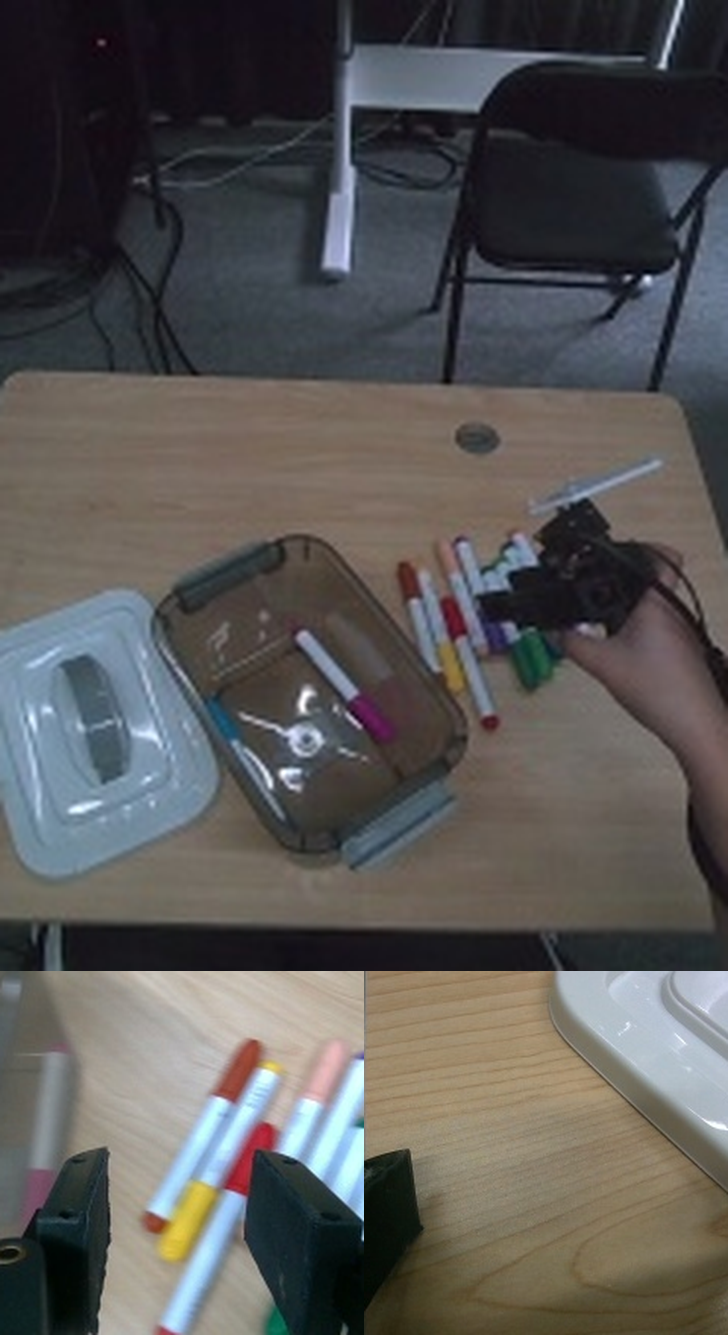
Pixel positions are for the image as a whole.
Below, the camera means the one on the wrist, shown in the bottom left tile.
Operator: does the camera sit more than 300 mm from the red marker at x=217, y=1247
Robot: No.
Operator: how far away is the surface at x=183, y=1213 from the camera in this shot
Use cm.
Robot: About 23.8 cm.
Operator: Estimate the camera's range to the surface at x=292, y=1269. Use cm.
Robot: About 8.3 cm.
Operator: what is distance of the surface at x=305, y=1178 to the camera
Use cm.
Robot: About 9.0 cm.
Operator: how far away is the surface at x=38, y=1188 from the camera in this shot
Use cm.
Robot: About 24.8 cm.
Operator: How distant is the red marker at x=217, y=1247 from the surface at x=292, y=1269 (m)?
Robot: About 0.153 m.
